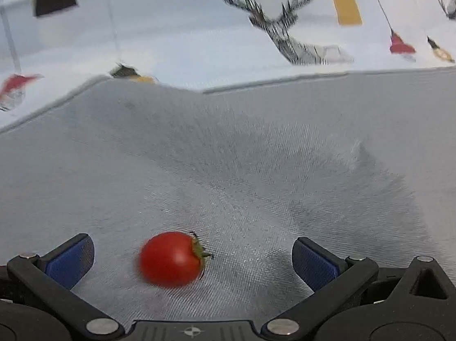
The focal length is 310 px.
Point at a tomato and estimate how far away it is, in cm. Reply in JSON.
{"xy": [172, 259], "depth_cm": 14.1}
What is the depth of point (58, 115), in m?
0.247
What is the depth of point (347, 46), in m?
0.402
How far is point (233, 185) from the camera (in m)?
0.191
